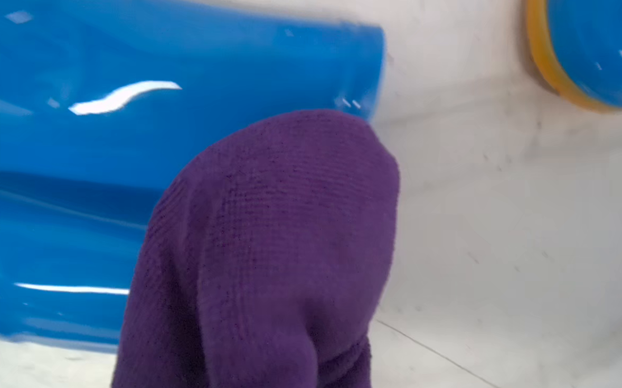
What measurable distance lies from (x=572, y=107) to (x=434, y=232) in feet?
0.311

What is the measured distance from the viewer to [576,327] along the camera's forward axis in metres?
0.190

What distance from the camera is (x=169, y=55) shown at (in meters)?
0.127

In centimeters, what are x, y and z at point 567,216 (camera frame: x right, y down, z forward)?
(12.6, 1.0, 19.0)

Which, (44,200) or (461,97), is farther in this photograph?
(461,97)

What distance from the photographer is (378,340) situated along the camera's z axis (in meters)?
0.169

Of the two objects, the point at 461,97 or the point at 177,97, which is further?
the point at 461,97

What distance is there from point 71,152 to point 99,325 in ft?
0.209

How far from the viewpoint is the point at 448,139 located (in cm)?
17.7

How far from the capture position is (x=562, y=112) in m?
0.190

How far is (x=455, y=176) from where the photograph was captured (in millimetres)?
178

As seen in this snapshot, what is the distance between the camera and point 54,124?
4.64 inches

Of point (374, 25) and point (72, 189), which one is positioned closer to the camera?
point (72, 189)

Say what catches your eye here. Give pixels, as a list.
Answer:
- purple cloth [263, 242]

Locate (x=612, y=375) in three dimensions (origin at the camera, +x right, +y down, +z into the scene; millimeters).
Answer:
(146, 82, 193)

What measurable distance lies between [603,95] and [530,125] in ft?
0.093

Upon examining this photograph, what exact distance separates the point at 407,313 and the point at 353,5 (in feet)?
0.448

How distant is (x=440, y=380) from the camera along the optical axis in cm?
17.5
